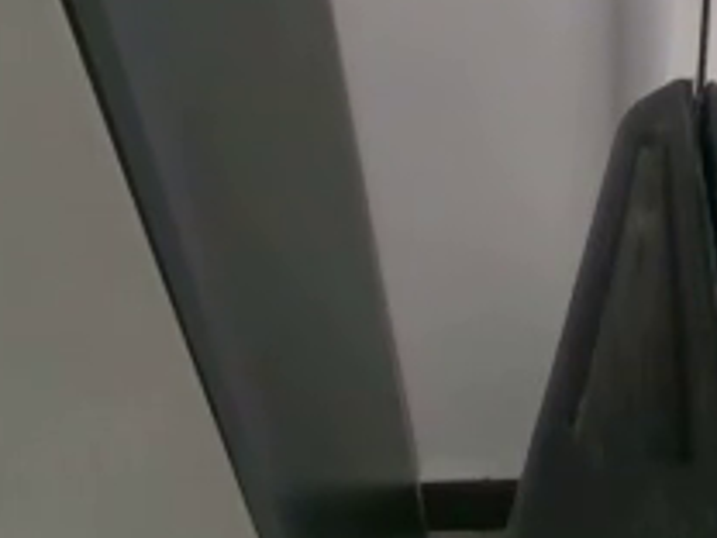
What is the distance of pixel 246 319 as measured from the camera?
0.340 metres

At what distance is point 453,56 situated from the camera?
466 millimetres

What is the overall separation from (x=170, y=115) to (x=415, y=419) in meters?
0.369

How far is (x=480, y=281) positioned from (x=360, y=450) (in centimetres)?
10.5

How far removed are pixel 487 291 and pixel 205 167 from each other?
273 mm

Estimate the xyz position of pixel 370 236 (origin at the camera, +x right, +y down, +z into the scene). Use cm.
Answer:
(0.7, -1.5, 52.9)

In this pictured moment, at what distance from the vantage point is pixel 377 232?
1.753 ft

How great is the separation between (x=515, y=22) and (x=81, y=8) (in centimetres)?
24.1

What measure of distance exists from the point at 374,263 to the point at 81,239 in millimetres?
241

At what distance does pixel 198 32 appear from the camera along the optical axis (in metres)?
0.298

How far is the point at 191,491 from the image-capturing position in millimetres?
367

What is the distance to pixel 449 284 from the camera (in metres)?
0.555

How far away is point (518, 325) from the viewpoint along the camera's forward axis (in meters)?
0.569

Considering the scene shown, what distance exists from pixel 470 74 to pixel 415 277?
12.0 cm

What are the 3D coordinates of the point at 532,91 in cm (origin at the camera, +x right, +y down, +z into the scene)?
(7.4, -7.5, 47.3)

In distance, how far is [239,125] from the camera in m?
0.331

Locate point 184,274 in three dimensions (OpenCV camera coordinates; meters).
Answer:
(-0.042, 0.001, 0.303)

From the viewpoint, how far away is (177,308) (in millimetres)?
313
